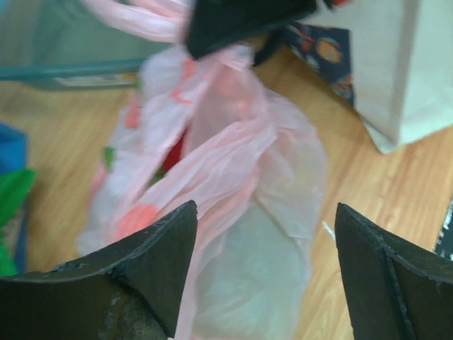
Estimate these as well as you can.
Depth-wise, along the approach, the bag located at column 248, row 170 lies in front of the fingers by 5.6 centimeters.
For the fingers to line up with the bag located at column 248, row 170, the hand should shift 1.2 centimeters left.
